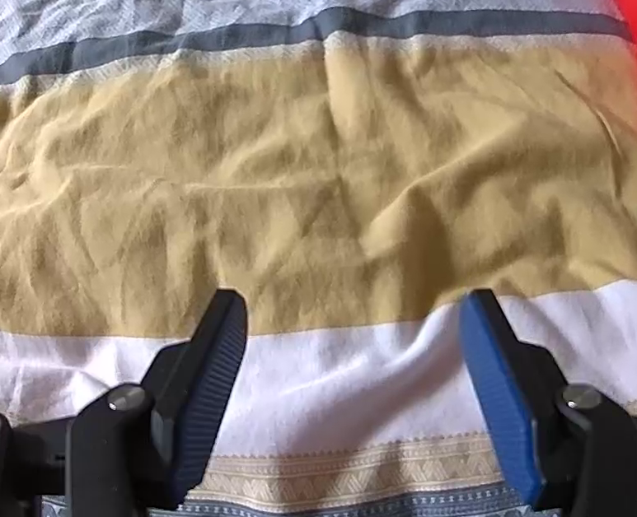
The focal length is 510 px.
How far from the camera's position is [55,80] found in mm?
276

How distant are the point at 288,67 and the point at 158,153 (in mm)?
88

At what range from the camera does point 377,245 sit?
0.658 ft

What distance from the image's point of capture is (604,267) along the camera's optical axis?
0.201 m

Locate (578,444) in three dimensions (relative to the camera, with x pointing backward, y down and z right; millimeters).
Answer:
(-70, 32, 40)

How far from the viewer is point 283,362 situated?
0.189m

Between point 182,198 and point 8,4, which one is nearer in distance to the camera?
point 182,198

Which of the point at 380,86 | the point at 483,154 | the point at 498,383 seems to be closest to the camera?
the point at 498,383

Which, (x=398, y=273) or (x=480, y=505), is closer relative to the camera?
(x=480, y=505)

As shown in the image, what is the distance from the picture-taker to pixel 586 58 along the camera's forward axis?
26.0cm

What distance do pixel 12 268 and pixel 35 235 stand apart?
1.9 centimetres

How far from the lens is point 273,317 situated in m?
0.195

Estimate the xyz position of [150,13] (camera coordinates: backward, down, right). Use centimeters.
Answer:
(-30.0, -16.0, -11.7)

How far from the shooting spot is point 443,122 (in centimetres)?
24.2

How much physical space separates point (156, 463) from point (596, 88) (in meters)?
0.288

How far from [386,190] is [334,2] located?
0.480ft

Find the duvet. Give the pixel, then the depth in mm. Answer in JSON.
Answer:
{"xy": [198, 107], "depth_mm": 255}

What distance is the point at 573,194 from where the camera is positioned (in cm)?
21.5
